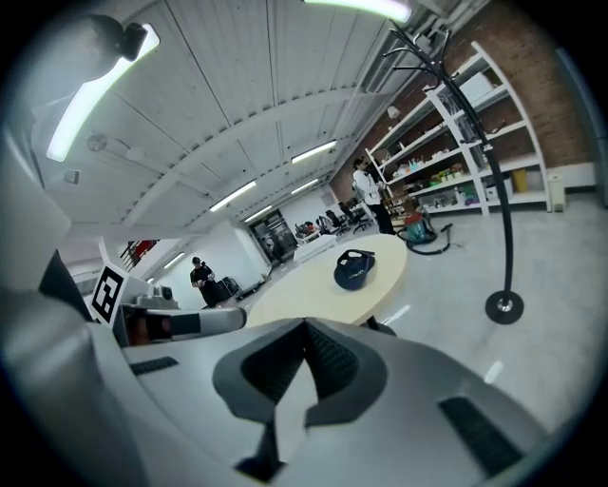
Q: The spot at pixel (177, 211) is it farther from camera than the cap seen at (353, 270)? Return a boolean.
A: true
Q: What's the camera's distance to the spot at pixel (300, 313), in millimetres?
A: approx. 538mm
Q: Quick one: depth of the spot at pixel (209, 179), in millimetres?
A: approx. 2392mm
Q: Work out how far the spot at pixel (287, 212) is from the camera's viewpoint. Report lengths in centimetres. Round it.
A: approx. 530cm
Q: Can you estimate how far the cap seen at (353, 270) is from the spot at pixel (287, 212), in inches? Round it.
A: approx. 197in
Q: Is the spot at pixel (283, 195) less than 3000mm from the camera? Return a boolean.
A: false
